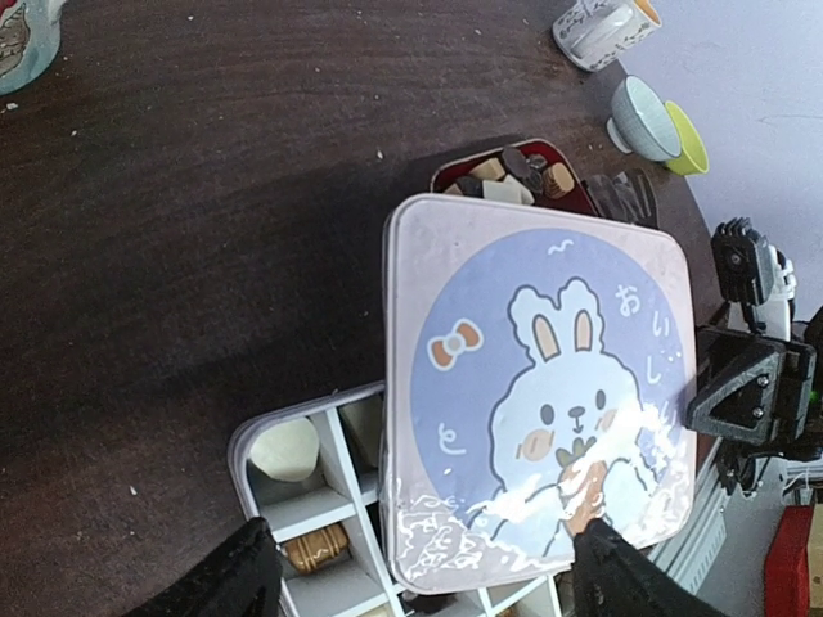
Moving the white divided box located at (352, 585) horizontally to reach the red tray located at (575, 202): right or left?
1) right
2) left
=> 1
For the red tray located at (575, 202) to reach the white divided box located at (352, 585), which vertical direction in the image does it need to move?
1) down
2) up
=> 1
